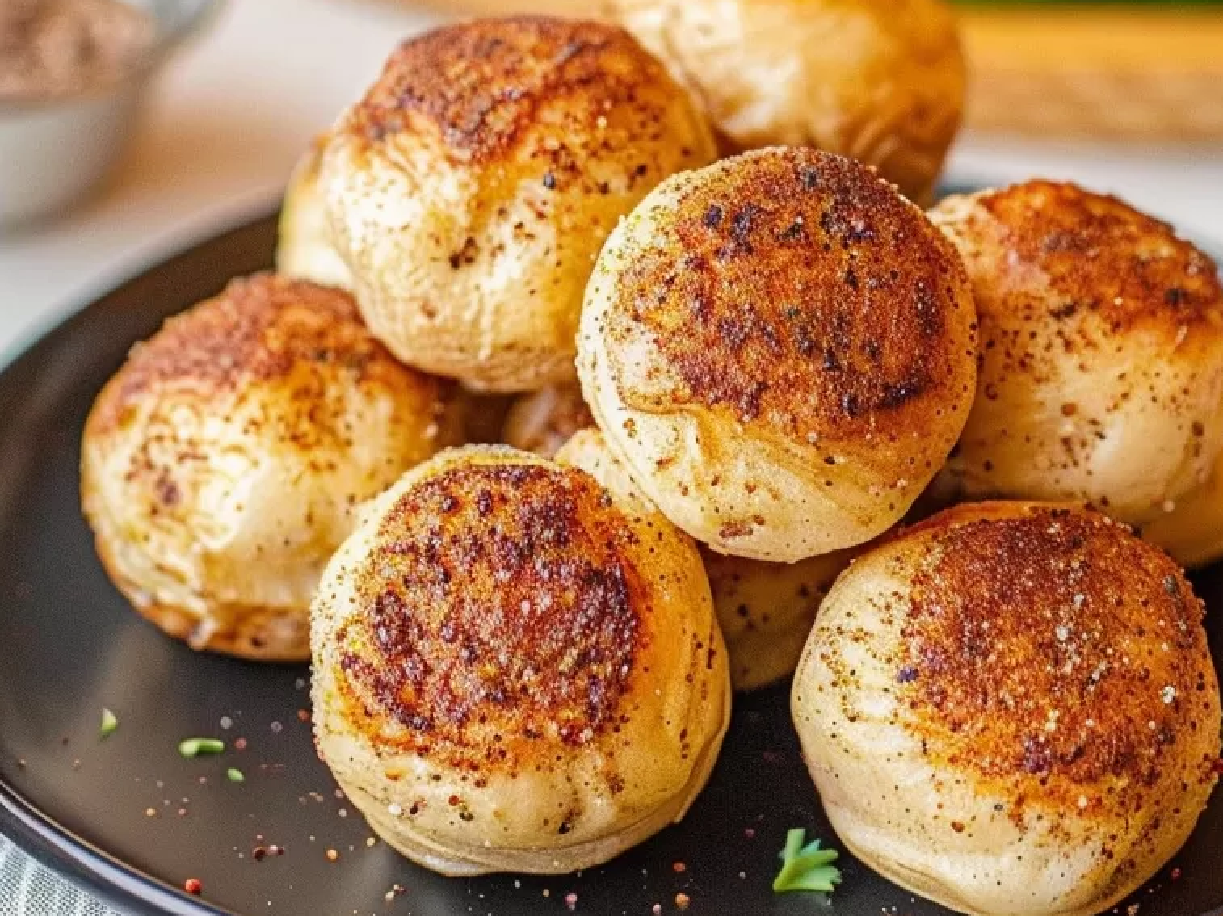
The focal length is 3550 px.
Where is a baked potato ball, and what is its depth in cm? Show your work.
Pixel: (517, 664)
Endpoints: (495, 451), (538, 873)
Apparent size = sqrt((538 - 495)^2 + (873 - 451)^2) = 424 px
Real size ≈ 5.3 cm
Depth = focal length * real size / apparent size = 3550 * 5.3 / 424 = 44.4 cm
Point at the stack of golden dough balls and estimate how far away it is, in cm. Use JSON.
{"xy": [708, 445], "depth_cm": 44.3}
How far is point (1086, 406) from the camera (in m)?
0.475
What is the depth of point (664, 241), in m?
0.453
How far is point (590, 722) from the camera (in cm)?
43.7
